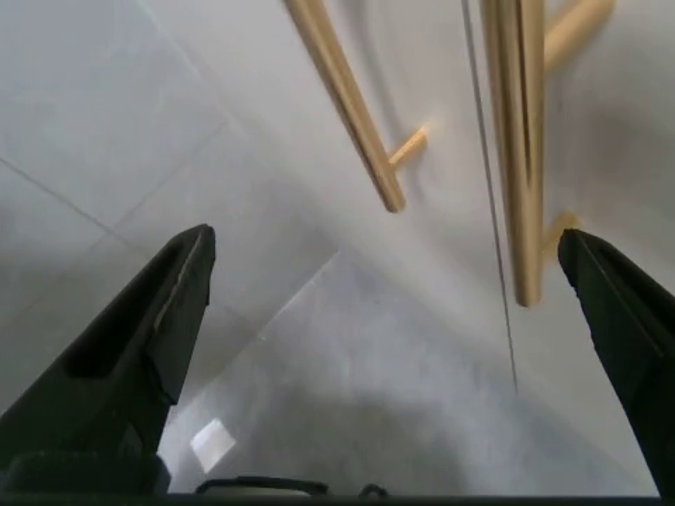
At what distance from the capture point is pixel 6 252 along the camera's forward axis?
1.766 ft

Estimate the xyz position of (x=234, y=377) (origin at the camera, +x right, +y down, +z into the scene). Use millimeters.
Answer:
(-203, 245, 919)

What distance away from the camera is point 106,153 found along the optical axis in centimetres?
53.1

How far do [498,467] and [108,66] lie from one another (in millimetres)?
720

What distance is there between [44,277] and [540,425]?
2.345 feet

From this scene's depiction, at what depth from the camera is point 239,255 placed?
76.3cm

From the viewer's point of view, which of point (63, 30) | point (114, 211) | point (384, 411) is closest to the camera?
point (63, 30)

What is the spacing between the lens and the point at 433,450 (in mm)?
719

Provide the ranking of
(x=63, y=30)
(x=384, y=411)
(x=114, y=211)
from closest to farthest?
(x=63, y=30) < (x=114, y=211) < (x=384, y=411)

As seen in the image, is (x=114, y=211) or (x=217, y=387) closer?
(x=114, y=211)

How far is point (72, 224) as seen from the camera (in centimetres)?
56.5

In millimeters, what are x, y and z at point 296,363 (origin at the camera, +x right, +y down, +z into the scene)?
(-77, 209, 878)

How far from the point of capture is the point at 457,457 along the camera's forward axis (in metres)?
0.702

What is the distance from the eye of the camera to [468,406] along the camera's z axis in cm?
72.8

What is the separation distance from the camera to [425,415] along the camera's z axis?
2.450 ft

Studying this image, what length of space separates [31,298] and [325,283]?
495mm

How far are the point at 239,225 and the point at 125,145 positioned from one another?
226 millimetres

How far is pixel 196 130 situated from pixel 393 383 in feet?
1.675

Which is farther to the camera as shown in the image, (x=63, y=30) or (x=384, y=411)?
(x=384, y=411)

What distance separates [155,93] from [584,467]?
73.9 cm

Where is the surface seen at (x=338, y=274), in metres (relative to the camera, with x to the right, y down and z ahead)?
(0.003, 0.043, 0.927)

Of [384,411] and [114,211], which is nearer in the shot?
[114,211]

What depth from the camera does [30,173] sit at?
500 millimetres
